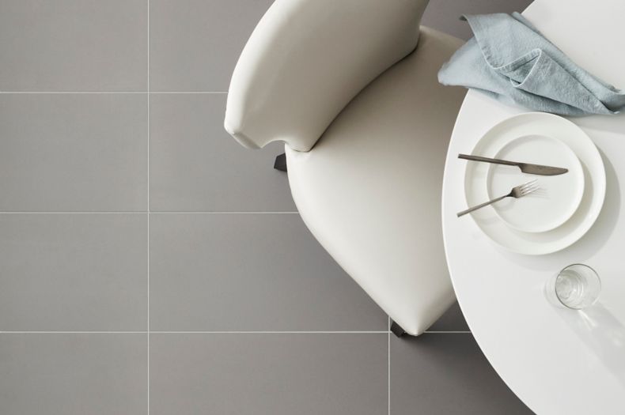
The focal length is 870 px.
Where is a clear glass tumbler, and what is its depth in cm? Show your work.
Location: (574, 287)
Opposite edges: (546, 292), (600, 282)
Size in the image = sqrt((600 - 546)**2 + (292 - 282)**2) = 55 px
Physical size ~ 10.2 cm
Distance = focal length * physical size / size in the image = 870 * 10.2 / 55 = 161.3 cm
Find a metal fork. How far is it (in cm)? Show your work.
Location: (513, 194)
Opposite edges: (458, 214), (537, 184)
Size in the image = sqrt((537 - 458)**2 + (214 - 184)**2) = 85 px
Physical size ~ 16.0 cm
Distance = focal length * physical size / size in the image = 870 * 16.0 / 85 = 163.8 cm
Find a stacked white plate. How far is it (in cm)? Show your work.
Location: (554, 193)
Opposite edges: (529, 253), (543, 114)
Size in the image = sqrt((543 - 529)**2 + (253 - 114)**2) = 140 px
Physical size ~ 26.4 cm
Distance = focal length * physical size / size in the image = 870 * 26.4 / 140 = 164.1 cm
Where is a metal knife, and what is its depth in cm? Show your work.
Location: (520, 165)
Opposite edges: (458, 155), (567, 171)
Size in the image = sqrt((567 - 458)**2 + (171 - 155)**2) = 110 px
Physical size ~ 20.7 cm
Distance = focal length * physical size / size in the image = 870 * 20.7 / 110 = 163.7 cm
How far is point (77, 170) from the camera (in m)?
2.537
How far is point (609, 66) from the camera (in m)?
1.642
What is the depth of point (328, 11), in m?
1.601
